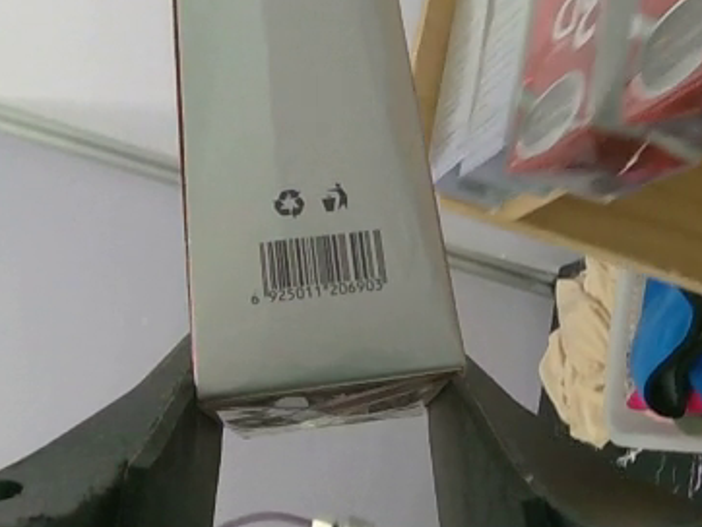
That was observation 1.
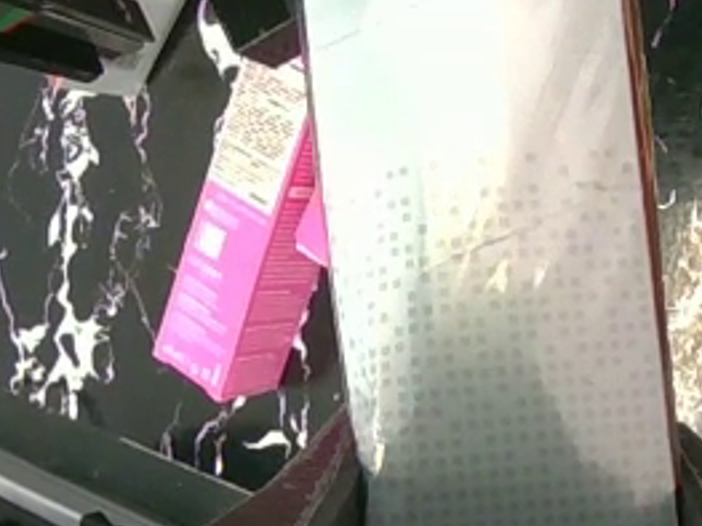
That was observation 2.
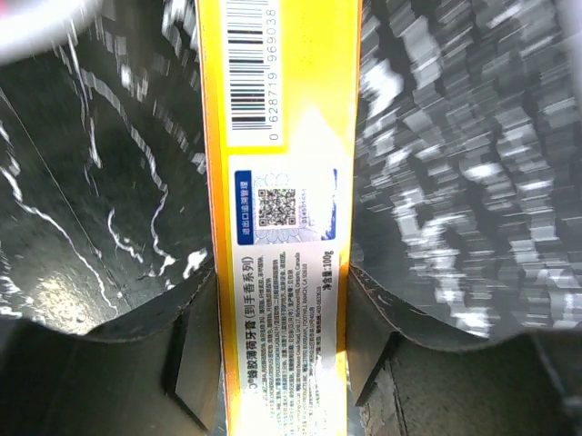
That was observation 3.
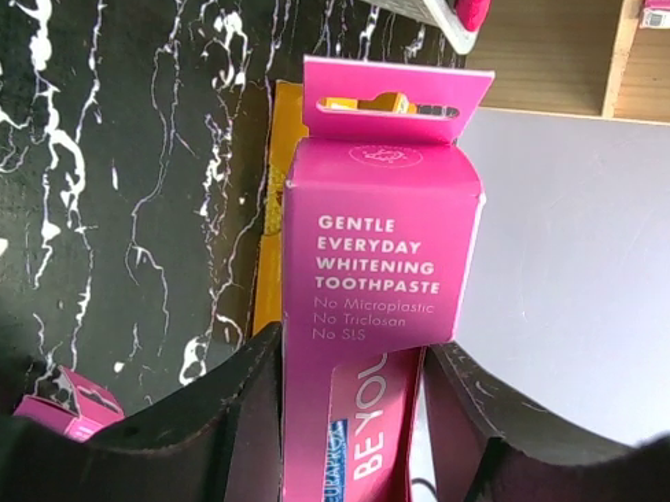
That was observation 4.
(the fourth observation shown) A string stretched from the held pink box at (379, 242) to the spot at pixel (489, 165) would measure 79.3 cm.
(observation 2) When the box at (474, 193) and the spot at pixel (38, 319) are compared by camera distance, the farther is the spot at pixel (38, 319).
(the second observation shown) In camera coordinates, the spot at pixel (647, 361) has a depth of 11.6 cm.
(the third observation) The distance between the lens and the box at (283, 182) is 10.9 cm.
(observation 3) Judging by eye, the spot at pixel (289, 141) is 10.7 cm from the camera.
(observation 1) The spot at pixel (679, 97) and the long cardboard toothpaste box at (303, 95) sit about 10.5 cm from each other.
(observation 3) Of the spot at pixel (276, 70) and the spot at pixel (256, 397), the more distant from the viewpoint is the spot at pixel (256, 397).
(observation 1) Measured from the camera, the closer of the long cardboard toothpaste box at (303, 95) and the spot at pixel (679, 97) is the long cardboard toothpaste box at (303, 95).
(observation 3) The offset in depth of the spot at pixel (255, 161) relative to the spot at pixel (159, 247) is -14.7 cm.
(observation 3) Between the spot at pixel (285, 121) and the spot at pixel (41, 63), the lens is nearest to the spot at pixel (285, 121).
